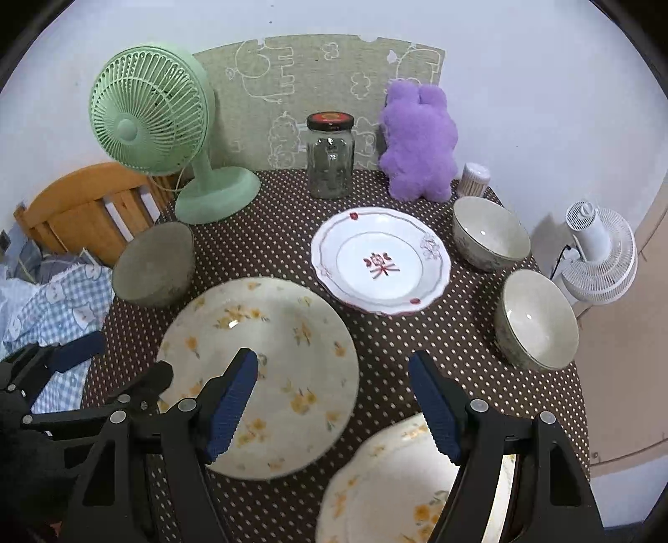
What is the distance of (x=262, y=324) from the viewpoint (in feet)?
0.882

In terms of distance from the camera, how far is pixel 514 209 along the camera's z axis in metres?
0.545

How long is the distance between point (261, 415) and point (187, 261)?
7.07 inches

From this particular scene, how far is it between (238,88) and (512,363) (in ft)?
1.937

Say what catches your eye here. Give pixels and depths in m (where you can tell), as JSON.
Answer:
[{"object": "red character", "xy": [380, 261], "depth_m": 0.331}, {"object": "purple plush toy", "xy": [418, 142], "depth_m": 0.349}, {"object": "small toothpick holder", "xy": [474, 178], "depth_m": 0.387}, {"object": "green fan", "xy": [167, 134], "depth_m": 0.223}, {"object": "dotted table", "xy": [272, 247], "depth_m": 0.354}, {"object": "glass jar", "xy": [330, 161]}]

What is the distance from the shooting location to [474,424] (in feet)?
0.212

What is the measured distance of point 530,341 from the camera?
241 millimetres

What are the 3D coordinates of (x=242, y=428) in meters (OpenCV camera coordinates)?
(-0.084, 0.133, 0.204)

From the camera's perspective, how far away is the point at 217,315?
0.854 ft

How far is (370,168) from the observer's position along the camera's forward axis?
49.4cm

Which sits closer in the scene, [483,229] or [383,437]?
[383,437]

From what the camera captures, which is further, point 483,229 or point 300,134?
point 300,134

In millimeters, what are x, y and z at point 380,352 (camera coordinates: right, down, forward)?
(51, 71, 264)

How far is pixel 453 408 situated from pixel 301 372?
0.619 ft

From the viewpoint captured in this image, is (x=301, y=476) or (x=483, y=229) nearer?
(x=301, y=476)

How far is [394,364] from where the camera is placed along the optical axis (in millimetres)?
256

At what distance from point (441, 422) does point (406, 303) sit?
7.88 inches

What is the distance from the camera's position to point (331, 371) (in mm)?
222
